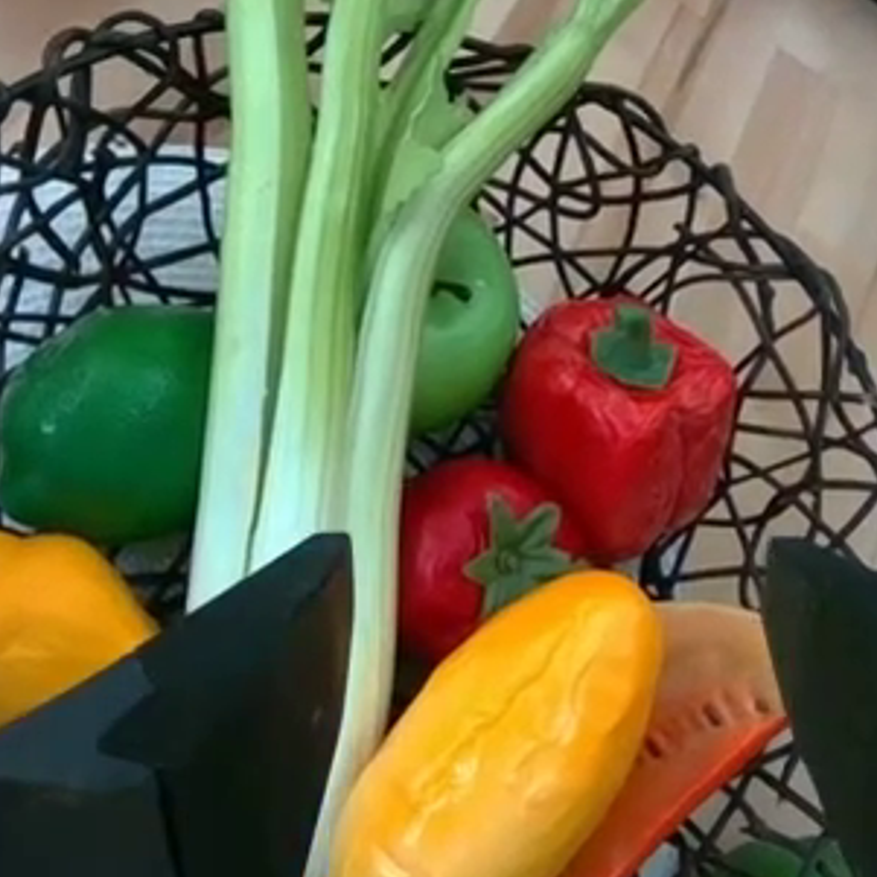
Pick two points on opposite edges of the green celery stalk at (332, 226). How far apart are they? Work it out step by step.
True span ≈ 1.8 cm
Edges: (300, 222), (369, 231)
Span in pixels = √((369 - 300)² + (231 - 222)²) = 70 px
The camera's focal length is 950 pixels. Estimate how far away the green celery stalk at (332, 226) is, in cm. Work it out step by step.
Depth = focal length × true span / span in pixels = 950 × 1.8 / 70 = 24.4 cm
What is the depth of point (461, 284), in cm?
28.4
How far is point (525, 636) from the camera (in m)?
0.237
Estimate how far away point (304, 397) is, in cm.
23.6
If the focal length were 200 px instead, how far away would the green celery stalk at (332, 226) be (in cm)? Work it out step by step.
Depth = focal length × true span / span in pixels = 200 × 1.8 / 70 = 5.1 cm
